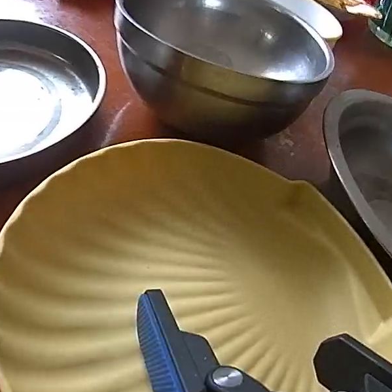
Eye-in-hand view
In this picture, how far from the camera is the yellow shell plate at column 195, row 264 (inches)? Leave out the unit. 6.1
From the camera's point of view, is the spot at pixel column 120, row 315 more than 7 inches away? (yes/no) No.
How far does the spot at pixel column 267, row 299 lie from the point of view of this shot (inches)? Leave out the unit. 6.1
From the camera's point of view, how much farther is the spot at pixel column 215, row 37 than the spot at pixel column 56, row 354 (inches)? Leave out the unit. 4.9
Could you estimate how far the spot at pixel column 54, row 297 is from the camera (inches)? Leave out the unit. 4.6
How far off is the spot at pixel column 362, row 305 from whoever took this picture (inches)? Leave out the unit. 5.9
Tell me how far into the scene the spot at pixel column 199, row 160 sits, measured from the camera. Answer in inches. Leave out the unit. 6.6
